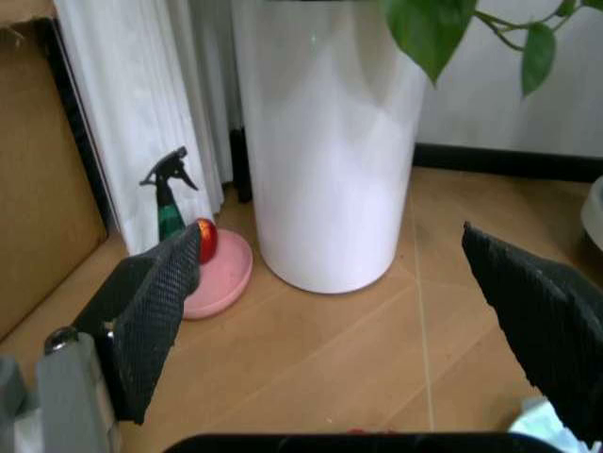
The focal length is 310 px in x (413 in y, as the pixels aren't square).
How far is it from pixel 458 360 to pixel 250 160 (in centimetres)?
50.4

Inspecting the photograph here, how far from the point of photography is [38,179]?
2.091 ft

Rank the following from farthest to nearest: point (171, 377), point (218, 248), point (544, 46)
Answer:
point (218, 248), point (171, 377), point (544, 46)

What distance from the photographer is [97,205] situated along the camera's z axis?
782mm

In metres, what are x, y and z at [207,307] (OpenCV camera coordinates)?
(-0.187, 0.120, 0.633)

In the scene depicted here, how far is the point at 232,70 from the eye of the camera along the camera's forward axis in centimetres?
94.3

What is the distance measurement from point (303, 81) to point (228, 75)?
0.54 meters

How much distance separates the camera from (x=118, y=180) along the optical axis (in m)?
0.63

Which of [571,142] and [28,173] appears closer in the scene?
[28,173]

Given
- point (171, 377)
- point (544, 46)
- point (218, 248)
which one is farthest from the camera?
point (218, 248)

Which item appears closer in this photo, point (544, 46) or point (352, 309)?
point (544, 46)

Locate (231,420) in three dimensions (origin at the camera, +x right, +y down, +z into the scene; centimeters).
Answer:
(-11.0, 23.4, 50.1)

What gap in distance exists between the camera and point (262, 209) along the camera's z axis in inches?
26.21

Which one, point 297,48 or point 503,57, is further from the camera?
point 503,57

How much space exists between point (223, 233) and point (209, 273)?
0.291 ft

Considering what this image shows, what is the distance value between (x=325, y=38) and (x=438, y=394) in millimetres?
468

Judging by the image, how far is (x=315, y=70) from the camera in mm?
464

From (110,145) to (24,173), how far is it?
0.18m

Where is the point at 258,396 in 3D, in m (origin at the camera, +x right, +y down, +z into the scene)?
(-0.068, 0.215, 0.525)

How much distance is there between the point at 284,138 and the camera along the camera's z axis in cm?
53.9

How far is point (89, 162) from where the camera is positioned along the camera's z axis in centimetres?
76.4

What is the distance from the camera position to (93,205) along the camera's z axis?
76.9cm

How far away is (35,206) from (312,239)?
0.58 meters
